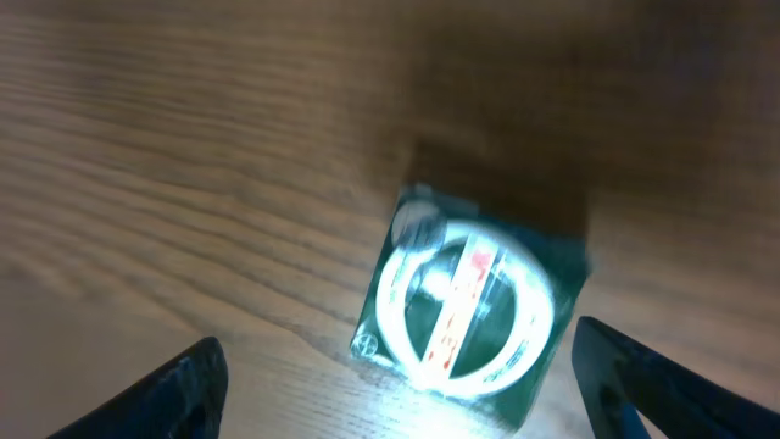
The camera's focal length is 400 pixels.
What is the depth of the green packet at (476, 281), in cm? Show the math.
Actual size ≈ 5.9 cm
Endpoints: (437, 393), (499, 219)
Apparent size = √((499 − 437)² + (393 − 219)²) = 185 px
Depth = focal length × actual size / apparent size = 400 × 5.9 / 185 = 12.8 cm
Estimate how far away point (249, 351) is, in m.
0.19
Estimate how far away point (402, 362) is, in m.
0.13
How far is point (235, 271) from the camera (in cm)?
18.3
